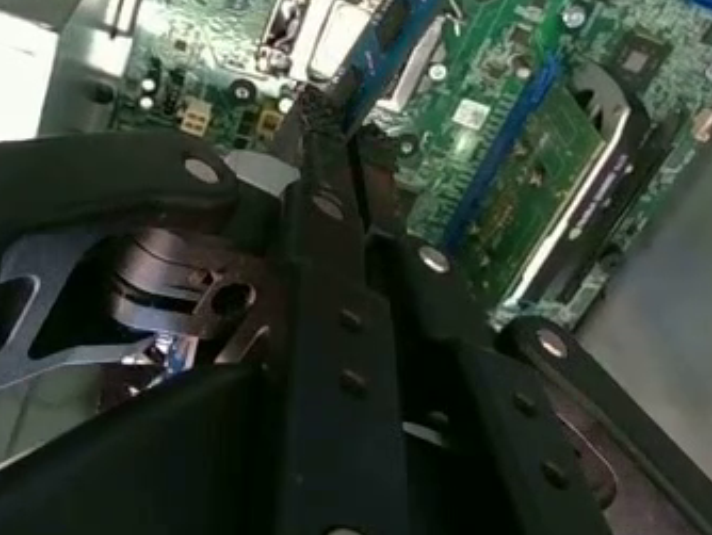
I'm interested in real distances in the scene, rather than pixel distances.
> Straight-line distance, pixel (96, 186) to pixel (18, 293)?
Looks like 1.6 cm.
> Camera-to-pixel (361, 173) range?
The depth is 14.5 cm.
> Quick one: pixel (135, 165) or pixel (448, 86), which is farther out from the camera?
The more distant is pixel (448, 86).
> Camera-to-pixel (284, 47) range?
Looks like 33.4 cm.
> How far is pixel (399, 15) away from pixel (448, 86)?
Close to 19.6 cm.
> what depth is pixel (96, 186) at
Pixel (96, 186) sits about 9.8 cm away.
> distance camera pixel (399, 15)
The camera is 16.0 cm from pixel (399, 15).
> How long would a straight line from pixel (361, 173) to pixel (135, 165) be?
I get 4.8 cm.
